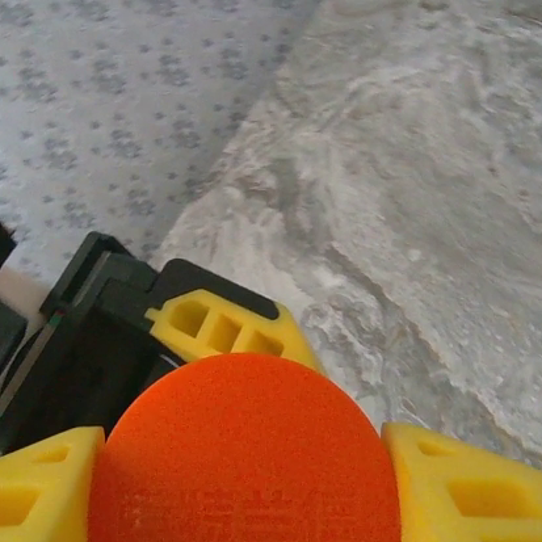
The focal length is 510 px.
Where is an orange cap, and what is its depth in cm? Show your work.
Position in the image: (243, 466)
Edges: (96, 464), (391, 464)
Size in the image = 391 - 96 = 295 px
Actual size ≈ 4.5 cm
Distance = focal length * actual size / size in the image = 510 * 4.5 / 295 = 7.8 cm
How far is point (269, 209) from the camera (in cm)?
55.2
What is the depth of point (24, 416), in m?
0.17
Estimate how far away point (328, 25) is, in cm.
62.7
